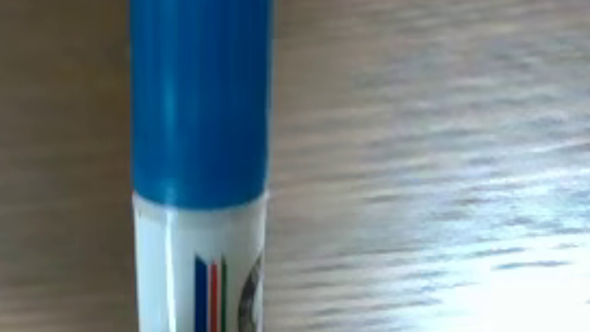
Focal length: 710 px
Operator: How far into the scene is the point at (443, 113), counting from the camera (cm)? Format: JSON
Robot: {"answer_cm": 9.3}
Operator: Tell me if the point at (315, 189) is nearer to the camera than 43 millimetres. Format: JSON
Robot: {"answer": false}
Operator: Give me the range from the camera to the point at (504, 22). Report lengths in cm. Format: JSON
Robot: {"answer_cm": 8.9}
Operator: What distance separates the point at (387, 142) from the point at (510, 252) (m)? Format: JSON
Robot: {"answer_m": 0.024}
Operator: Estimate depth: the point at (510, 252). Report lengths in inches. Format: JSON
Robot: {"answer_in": 4.0}
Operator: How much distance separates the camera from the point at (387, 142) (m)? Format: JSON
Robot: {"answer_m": 0.094}
